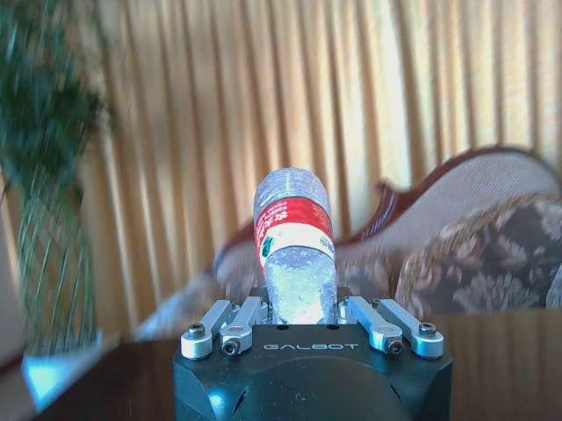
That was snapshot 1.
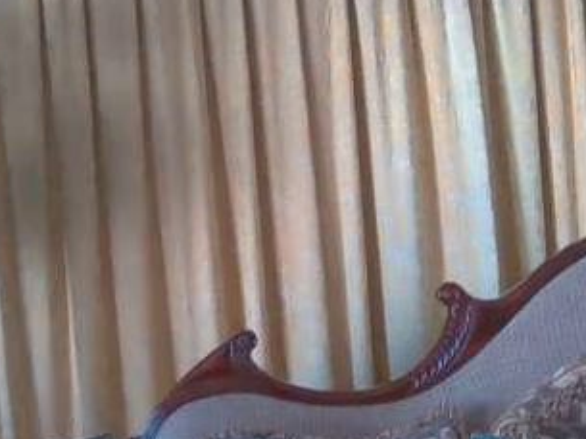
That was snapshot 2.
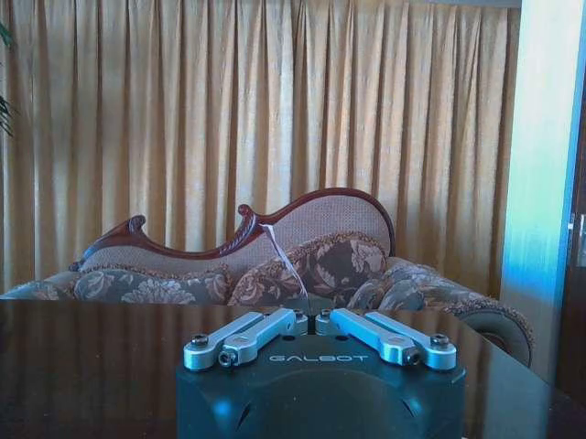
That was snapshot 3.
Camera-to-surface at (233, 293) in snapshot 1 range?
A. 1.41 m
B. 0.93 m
A
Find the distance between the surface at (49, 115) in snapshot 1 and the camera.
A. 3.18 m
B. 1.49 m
B
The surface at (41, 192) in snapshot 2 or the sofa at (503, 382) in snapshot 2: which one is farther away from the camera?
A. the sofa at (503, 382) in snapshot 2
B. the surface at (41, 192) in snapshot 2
B
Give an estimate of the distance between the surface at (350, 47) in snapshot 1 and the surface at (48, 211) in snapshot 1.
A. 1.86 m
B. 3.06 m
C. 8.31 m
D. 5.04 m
A
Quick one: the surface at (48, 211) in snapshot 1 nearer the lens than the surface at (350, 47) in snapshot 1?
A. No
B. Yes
B
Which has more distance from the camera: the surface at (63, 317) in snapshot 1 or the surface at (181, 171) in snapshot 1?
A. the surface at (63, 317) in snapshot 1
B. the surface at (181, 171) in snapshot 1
B
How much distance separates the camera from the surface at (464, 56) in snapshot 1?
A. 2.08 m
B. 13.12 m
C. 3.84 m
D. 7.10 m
A
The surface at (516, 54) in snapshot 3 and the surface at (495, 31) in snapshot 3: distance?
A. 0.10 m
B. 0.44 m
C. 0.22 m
C
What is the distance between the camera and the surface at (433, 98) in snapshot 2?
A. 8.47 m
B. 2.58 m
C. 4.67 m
B
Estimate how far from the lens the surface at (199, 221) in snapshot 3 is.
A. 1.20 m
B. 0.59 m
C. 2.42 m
C
